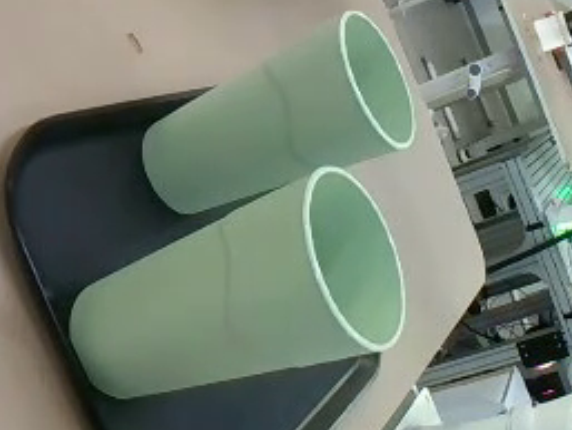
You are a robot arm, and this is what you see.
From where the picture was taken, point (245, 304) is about 33.8 cm away.
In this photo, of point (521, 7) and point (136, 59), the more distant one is point (521, 7).
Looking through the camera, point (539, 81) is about 202.5 cm away.
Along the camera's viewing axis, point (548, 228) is 227.2 cm out.
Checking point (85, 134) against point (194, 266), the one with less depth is point (194, 266).
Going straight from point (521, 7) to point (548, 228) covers 65.0 cm.
